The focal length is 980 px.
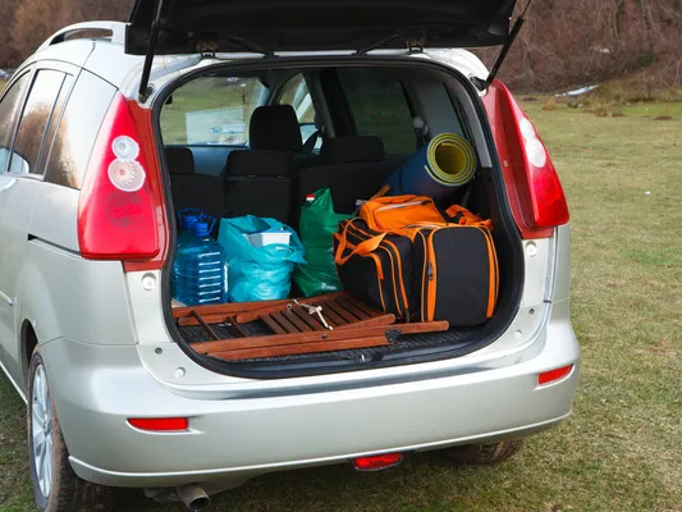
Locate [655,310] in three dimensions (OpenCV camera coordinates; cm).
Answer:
(195, 34, 605)

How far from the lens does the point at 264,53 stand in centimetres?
310

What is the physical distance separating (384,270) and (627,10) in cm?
3779

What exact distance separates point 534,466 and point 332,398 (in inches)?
52.8

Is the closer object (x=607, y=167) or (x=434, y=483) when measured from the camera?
(x=434, y=483)

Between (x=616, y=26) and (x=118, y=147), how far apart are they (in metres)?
37.7

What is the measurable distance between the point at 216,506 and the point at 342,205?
5.50ft

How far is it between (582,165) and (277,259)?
1070cm

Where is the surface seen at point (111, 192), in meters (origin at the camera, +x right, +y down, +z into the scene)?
(-0.65, -0.18, 2.78)

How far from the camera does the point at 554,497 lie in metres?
3.58

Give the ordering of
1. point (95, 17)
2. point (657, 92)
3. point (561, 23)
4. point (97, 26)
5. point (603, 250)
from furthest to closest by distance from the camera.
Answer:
1. point (95, 17)
2. point (561, 23)
3. point (657, 92)
4. point (603, 250)
5. point (97, 26)

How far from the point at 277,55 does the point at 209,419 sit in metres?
1.18

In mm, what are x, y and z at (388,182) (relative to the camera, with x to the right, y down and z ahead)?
(215, -334, 4425)

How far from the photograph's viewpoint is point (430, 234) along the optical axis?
3.41m

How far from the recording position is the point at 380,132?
5.12 metres

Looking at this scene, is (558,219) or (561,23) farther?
(561,23)

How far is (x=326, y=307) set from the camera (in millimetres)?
3836

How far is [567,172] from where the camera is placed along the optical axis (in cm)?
1337

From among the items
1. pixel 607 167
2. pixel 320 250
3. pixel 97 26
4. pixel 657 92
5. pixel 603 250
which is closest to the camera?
pixel 97 26

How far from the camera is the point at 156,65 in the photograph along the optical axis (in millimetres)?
2966

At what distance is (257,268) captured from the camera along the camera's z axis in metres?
4.12

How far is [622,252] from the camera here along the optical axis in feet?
25.5

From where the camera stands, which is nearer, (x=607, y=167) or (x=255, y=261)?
(x=255, y=261)
